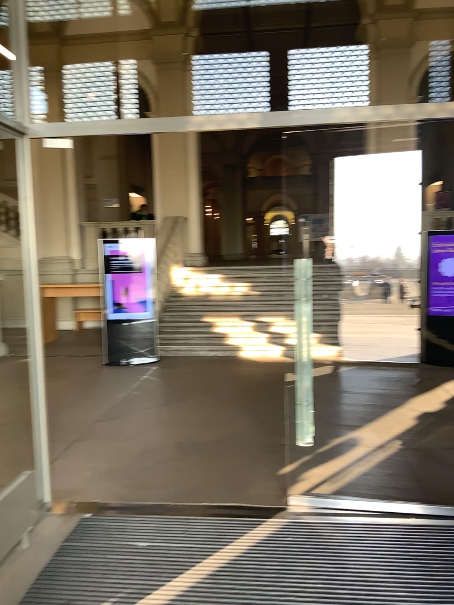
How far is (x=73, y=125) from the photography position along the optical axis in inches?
116

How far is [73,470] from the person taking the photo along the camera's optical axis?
143 inches

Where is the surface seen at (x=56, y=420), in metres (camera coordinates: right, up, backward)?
(-1.57, -1.16, -4.66)

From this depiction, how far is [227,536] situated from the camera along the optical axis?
9.10 feet

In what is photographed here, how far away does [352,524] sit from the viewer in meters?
2.86

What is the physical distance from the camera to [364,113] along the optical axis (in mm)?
2736

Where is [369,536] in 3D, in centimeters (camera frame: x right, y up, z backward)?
(78, -131, -274)

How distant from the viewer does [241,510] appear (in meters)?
3.05

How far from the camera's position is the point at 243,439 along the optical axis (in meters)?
4.20

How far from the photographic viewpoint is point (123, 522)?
2.94 metres

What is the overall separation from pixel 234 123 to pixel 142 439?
267cm

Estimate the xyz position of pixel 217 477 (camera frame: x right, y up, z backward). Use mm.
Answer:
(-59, -1260, -3488)

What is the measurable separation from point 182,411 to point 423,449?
225cm

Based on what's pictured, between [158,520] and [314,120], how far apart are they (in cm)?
245

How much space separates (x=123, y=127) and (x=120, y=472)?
2350 mm

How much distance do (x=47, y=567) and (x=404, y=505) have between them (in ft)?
6.67

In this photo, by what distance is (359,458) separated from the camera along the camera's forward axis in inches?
147
